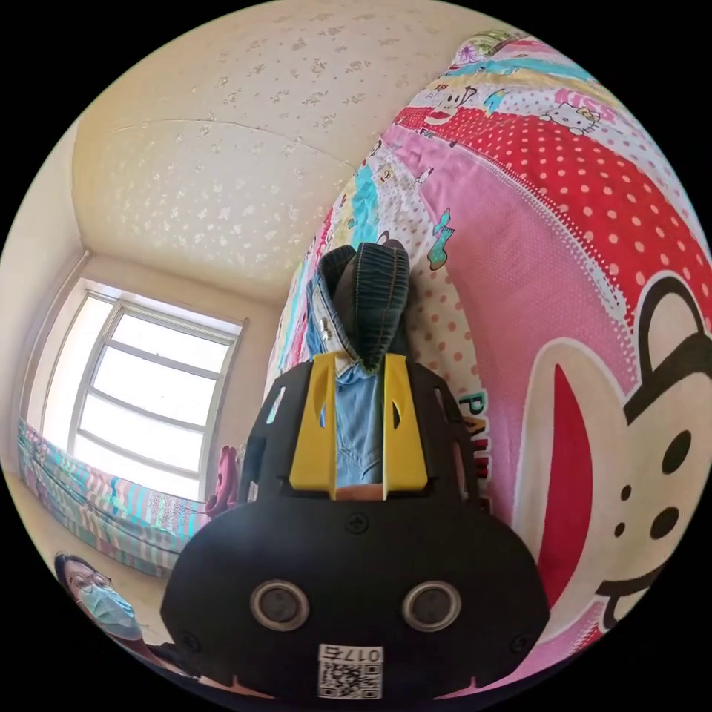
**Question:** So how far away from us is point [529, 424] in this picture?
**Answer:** approx. 10.4 cm

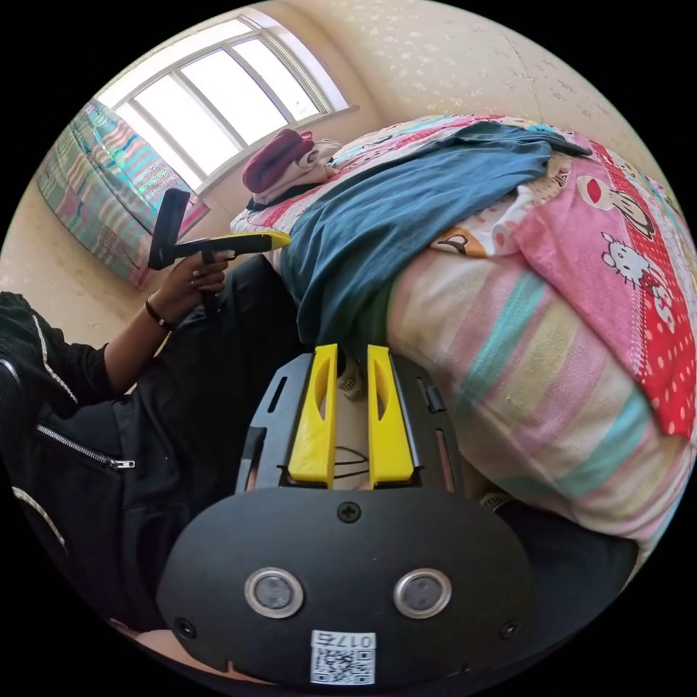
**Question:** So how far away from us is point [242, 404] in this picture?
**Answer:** approx. 34.0 cm

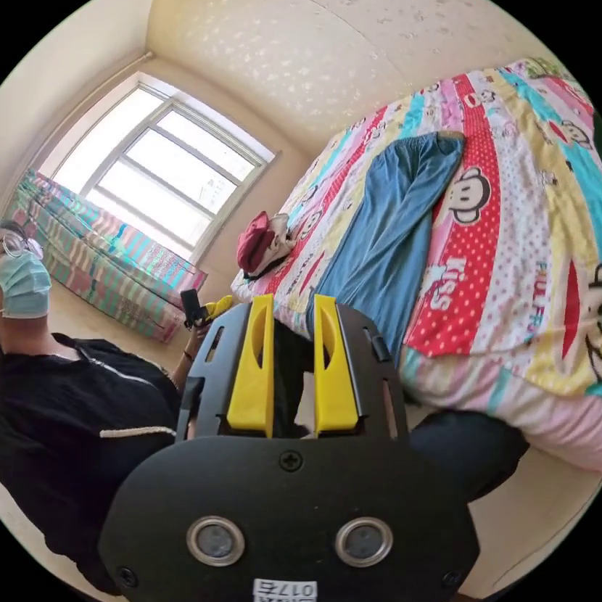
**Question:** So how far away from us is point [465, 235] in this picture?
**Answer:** approx. 34.2 cm

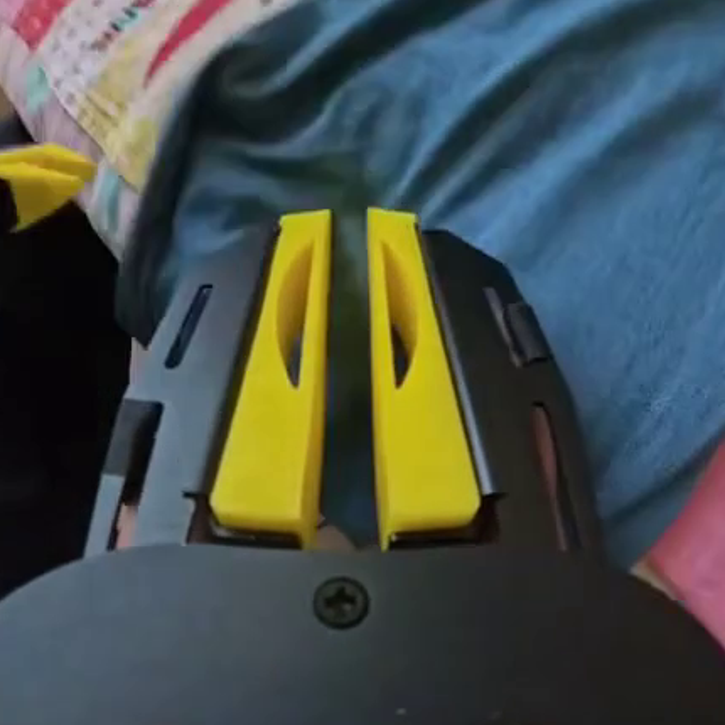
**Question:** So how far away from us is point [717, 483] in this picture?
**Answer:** approx. 14.0 cm

